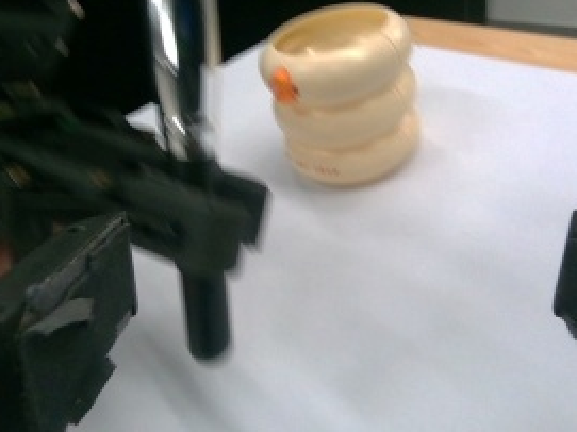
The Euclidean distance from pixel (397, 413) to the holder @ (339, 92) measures 0.178 m.
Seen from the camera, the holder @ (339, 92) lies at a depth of 0.277 m.
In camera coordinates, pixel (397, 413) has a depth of 0.208 m.
